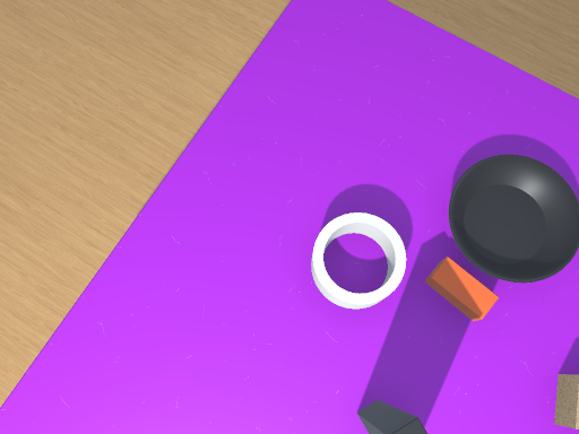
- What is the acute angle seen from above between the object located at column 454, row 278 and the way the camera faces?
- 48°
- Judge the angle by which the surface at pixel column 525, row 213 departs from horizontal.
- 0°
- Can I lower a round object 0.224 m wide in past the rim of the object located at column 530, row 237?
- no
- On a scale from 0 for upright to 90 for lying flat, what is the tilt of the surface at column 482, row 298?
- 90°
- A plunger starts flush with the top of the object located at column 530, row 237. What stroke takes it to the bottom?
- 0.031 m
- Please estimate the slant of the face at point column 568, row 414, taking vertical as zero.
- 0°
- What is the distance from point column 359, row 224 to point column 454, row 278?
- 0.117 m
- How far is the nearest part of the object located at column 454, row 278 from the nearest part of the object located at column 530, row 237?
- 0.010 m
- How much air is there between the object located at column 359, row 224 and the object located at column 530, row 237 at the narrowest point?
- 0.057 m
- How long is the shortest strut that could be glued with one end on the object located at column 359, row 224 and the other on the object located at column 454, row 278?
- 0.031 m
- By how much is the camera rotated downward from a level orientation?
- 75°
